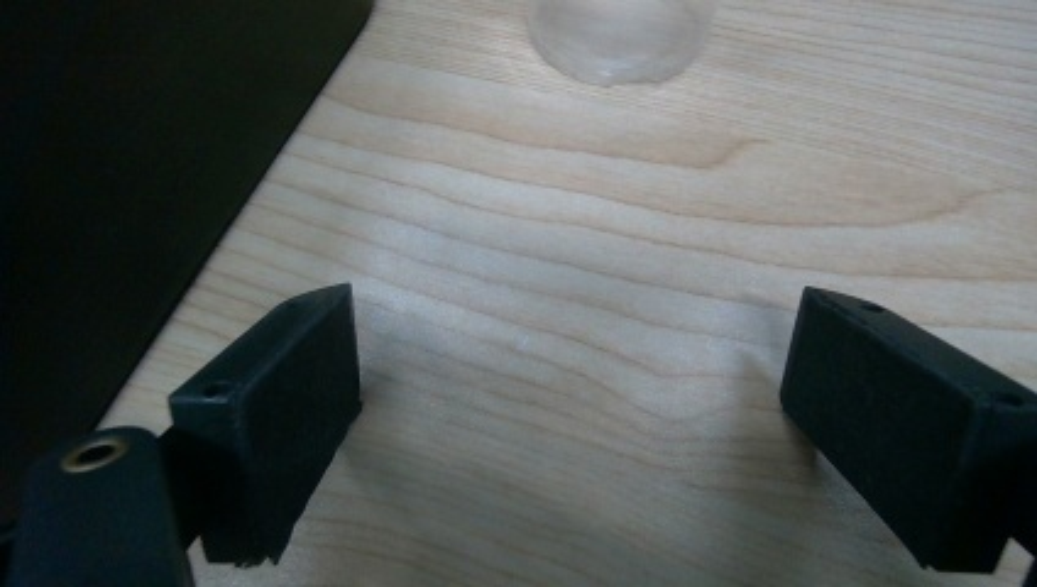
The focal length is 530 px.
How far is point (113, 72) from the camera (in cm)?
8.3
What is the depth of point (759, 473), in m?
0.09
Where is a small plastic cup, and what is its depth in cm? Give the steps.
Pixel: (610, 42)
Edges: (534, 42), (703, 42)
Size in pixels = 703 - 534 = 169 px
True size ~ 4.6 cm
Distance from the camera = focal length * true size / size in pixels = 530 * 4.6 / 169 = 14.4 cm
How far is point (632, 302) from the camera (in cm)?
11.0
